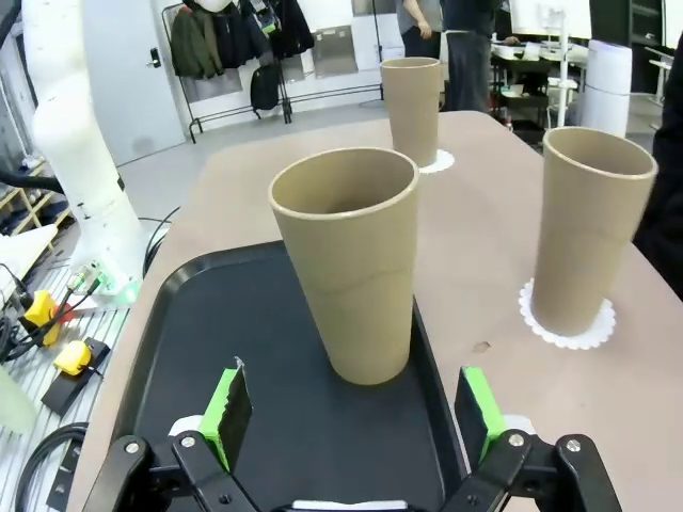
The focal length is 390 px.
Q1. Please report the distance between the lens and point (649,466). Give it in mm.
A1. 186 millimeters.

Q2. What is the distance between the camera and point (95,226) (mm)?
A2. 590 millimeters.

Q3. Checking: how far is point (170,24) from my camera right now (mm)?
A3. 3001 millimeters.

